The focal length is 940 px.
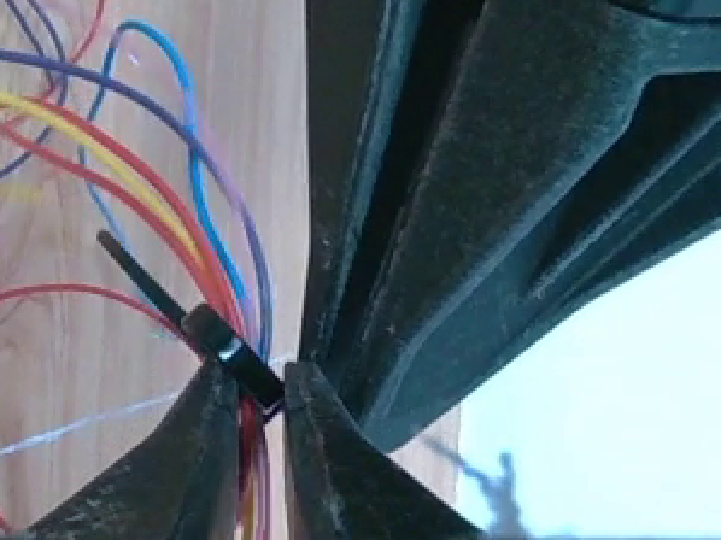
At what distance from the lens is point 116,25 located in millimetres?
324

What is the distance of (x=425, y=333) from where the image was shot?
13.4 cm

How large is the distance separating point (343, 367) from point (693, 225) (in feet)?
0.187

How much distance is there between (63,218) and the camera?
12.07 inches

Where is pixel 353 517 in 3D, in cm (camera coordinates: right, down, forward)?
(-0.1, 2.2, 8.6)

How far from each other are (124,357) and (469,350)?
0.214 metres

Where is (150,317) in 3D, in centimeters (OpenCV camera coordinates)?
(-7.9, 1.8, 34.6)

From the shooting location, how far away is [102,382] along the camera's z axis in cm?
32.6

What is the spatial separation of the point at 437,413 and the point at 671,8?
0.079 metres

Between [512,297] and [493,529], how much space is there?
0.483 m

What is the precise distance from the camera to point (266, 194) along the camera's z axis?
1.325ft

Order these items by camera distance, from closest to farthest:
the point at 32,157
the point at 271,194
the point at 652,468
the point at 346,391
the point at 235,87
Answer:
the point at 346,391
the point at 32,157
the point at 235,87
the point at 271,194
the point at 652,468

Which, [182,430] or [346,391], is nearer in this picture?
[182,430]

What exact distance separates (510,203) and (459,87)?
15mm

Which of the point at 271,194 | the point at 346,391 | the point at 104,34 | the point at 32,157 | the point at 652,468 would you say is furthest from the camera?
the point at 652,468

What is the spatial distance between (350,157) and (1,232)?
19.3 centimetres

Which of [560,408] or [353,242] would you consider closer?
[353,242]

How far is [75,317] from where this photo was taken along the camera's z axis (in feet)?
1.027

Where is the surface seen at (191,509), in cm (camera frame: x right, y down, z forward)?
(-1.6, 2.2, 8.5)

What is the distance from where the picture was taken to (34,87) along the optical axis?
0.293m

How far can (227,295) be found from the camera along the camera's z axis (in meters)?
0.141

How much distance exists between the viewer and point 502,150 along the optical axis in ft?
0.359

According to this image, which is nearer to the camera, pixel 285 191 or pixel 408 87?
pixel 408 87
